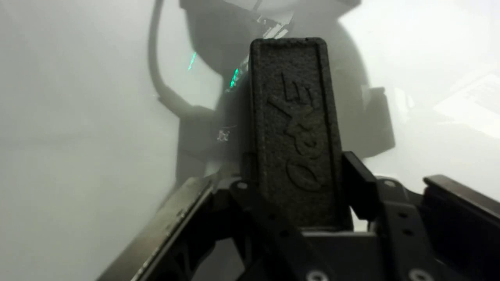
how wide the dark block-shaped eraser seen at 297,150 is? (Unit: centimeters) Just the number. 4.7
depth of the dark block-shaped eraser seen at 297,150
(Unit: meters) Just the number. 0.152
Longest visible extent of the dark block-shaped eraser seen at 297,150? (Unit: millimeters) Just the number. 110
